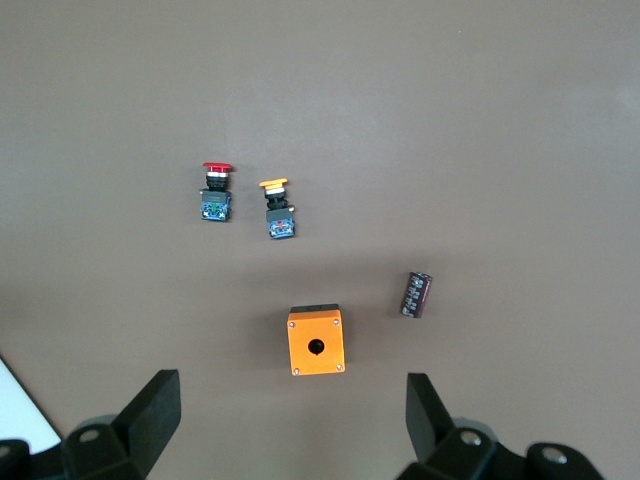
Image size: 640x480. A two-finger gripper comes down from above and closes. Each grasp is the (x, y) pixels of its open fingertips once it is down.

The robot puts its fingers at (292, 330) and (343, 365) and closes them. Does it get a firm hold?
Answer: No

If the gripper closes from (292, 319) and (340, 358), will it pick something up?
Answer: No

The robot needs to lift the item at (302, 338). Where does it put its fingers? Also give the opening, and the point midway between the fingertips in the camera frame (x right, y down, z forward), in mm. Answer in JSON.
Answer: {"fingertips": [[284, 340], [348, 335]], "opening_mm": 90, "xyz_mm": [-8, 135, 544]}

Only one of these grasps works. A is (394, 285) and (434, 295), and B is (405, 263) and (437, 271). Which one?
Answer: A

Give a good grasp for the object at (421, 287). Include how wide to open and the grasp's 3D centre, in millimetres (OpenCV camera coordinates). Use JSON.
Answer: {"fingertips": [[398, 288], [429, 296]], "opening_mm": 46, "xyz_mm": [133, 74, 562]}

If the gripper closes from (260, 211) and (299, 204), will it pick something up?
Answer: Yes

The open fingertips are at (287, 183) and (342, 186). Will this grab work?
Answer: No

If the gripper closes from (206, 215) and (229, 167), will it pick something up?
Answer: No

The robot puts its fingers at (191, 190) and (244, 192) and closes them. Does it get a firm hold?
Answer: Yes

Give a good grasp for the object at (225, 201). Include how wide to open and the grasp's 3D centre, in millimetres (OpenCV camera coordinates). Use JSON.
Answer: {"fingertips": [[197, 189], [238, 193]], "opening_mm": 58, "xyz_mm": [-145, -70, 539]}

